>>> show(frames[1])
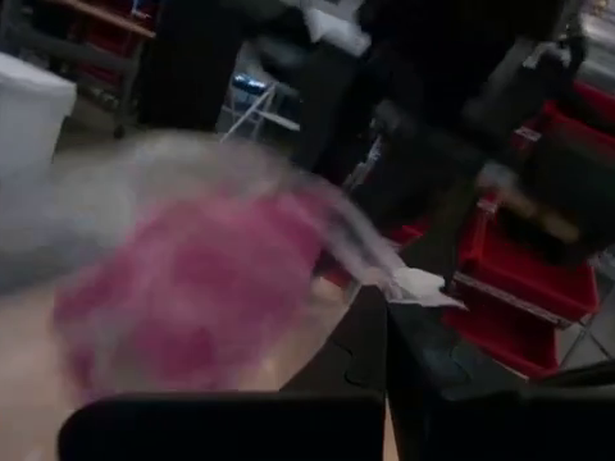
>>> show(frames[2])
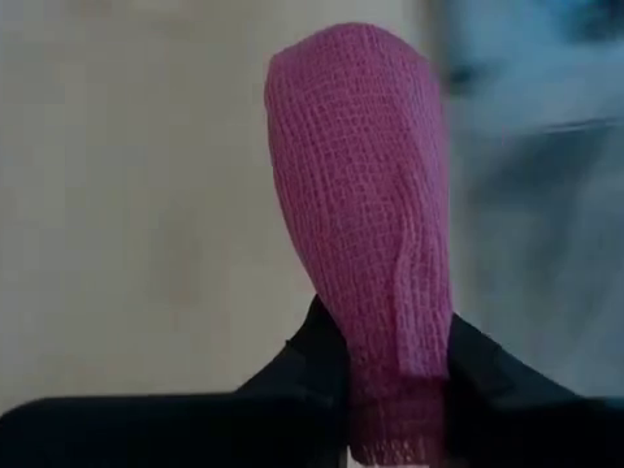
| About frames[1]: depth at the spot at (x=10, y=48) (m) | 2.80 |
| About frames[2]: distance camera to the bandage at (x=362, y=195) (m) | 0.09 |
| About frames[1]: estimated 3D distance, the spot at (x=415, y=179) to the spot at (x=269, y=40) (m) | 0.10 |
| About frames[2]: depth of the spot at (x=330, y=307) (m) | 0.09 |
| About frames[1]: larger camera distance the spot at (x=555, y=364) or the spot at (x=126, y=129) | spot at (x=126, y=129) |
